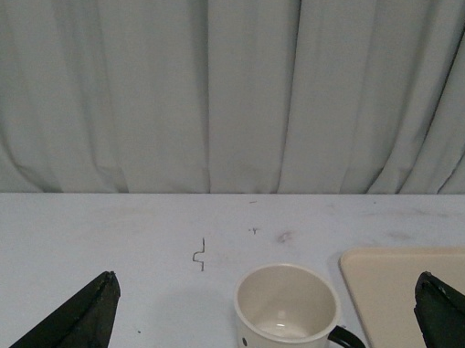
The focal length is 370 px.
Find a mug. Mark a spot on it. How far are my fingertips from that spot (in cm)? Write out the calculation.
Where the fingertips would meet: at (258, 274), depth ≈ 10.2 cm
Mug: at (286, 306), depth ≈ 39.0 cm
Forward = object depth − fingertip depth = 39.0 − 10.2 = 28.8 cm
Right of the fingertips ≈ 5.5 cm
Down from the fingertips ≈ 9.5 cm
Straight-line distance = √(forward² + right² + down²) = √(28.8² + 5.5² + 9.5²) = 30.8 cm
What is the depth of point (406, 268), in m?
0.486
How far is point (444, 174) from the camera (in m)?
0.621
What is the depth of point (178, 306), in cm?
42.9
